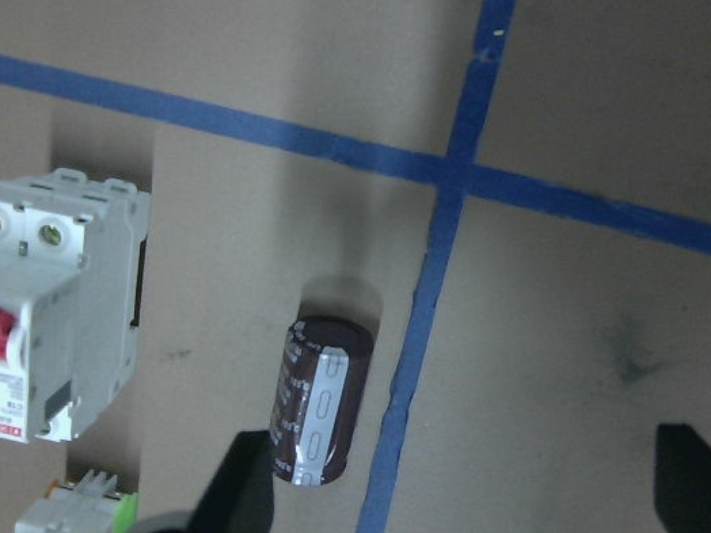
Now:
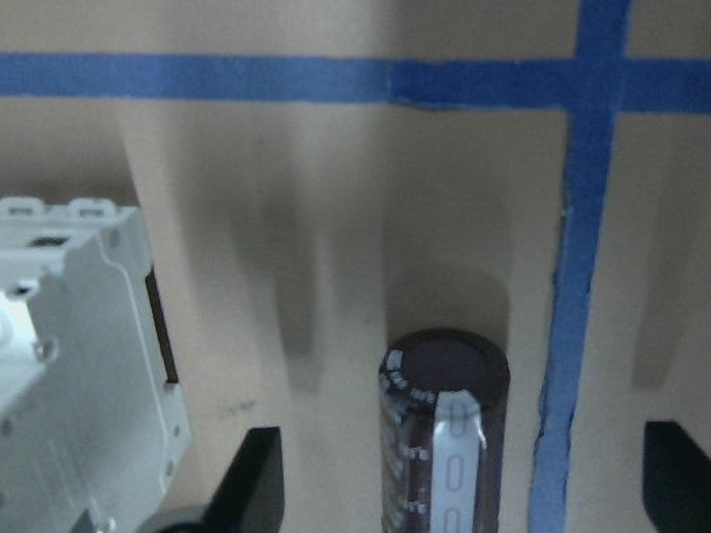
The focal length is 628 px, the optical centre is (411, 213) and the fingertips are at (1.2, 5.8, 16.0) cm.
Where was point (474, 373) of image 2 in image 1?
[350, 341]
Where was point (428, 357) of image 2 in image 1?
[322, 328]
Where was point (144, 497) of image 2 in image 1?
[100, 394]
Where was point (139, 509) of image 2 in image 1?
[95, 399]
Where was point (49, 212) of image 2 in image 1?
[89, 183]
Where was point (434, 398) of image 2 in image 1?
[321, 348]
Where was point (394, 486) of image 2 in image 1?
[280, 412]
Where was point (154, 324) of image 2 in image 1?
[136, 276]
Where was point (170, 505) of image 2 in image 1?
[104, 424]
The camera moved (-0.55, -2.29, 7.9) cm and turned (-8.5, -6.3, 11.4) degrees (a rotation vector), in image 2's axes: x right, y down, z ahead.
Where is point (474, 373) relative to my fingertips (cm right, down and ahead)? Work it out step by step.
Same point in image 1: (350, 341)
Lens distortion: small
With the camera's turn undone = (350, 341) rotated by (8.5, 6.3, -11.4) degrees = (436, 249)
Parallax in y = 249 − 373 = -124 px
Pixels from centre = 249 − 213 = 36 px
Depth = (focal length × move down − pixels from centre × move ahead) ÷ parallax = (628 × (-2.29) − 36 × 7.9) ÷ (-124) = (-1438.12 − 284.4) ÷ (-124) = -1722.52 ÷ (-124) = 13.9 cm
Right of the camera = (x − centre x) × depth ÷ focal length = (474 − 411) × 13.9 ÷ 628 = 1.4 cm
Down from the camera = (y − centre y) × depth ÷ focal length = (373 − 213) × 13.9 ÷ 628 = 3.5 cm
Offset = (right, down, depth) − fingertips = (1.4, 3.5, 13.9) − (1.2, 5.8, 16.0) = (0.2, -2.3, -2.1) cm
Would the fingertips close on that exact spot? no
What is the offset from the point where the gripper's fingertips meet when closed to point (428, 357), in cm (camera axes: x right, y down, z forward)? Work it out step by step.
Same point in image 1: (322, 328)
Lens distortion: small
With the camera's turn undone = (322, 328) rotated by (8.5, 6.3, -11.4) degrees = (407, 242)
Parallax in y = 242 − 357 = -115 px
Pixels from centre = 242 − 213 = 29 px
Depth = (focal length × move down − pixels from centre × move ahead) ÷ parallax = (628 × (-2.29) − 29 × 7.9) ÷ (-115) = (-1438.12 − 229.1) ÷ (-115) = -1667.22 ÷ (-115) = 14.5 cm
Right of the camera = (x − centre x) × depth ÷ focal length = (428 − 411) × 14.5 ÷ 628 = 0.4 cm
Down from the camera = (y − centre y) × depth ÷ focal length = (357 − 213) × 14.5 ÷ 628 = 3.3 cm
Offset = (right, down, depth) − fingertips = (0.4, 3.3, 14.5) − (1.2, 5.8, 16.0) = (-0.8, -2.5, -1.5) cm
Would the fingertips close on that exact spot? no
